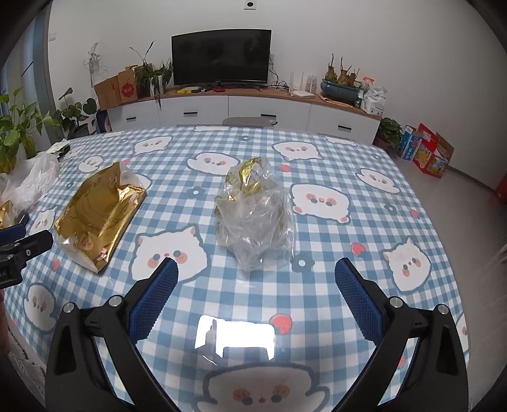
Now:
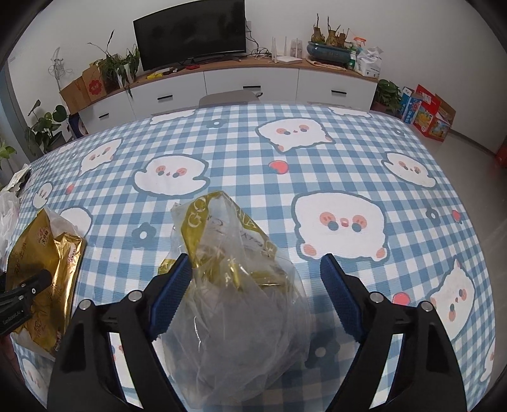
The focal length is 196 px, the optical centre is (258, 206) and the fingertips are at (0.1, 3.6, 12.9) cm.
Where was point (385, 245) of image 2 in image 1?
[347, 216]
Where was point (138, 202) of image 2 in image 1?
[192, 175]
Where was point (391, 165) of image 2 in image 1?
[362, 176]
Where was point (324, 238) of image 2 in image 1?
[308, 205]
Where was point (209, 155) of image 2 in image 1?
[240, 156]
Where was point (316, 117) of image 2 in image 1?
[314, 142]
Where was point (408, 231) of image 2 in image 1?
[366, 212]
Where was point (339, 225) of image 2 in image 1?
[318, 201]
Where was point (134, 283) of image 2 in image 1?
[187, 216]
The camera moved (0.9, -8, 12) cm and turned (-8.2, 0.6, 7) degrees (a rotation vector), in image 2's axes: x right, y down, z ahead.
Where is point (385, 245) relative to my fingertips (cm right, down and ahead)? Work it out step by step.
Match in image 1: (347, 216)
Lens distortion: too large to triangulate
Estimated depth ≈ 16.0 cm
Right of the camera ≈ 12.4 cm
Down from the camera ≈ 3.9 cm
From the fingertips = (right, down, depth) - fingertips = (12.4, 3.9, 16.0) - (0.1, 3.6, 12.9) = (12.3, 0.3, 3.1) cm
Between the fingers? no
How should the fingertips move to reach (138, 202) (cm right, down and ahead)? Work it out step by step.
Match in image 1: (192, 175)
Lens distortion: significant, but it mostly cancels in the depth
Without the rotation = (192, 175) rotated by (8.2, -0.6, -7) degrees = (182, 154)
Parallax in y = 154 - 202 = -48 px
Pixels from centre = 154 - 206 = -52 px
Depth = (focal length * move down - pixels from centre * move ahead) / parallax = (196 * (-8) - (-52) * 12) / (-48) = (-1568 - (-624)) / (-48) = -944 / (-48) = 19.7 cm
Right of the camera ≈ -13.9 cm
Down from the camera ≈ -0.4 cm
From the fingertips = (right, down, depth) - fingertips = (-13.9, -0.4, 19.7) - (0.1, 3.6, 12.9) = (-14.0, -4.0, 6.8) cm
Between the fingers? no
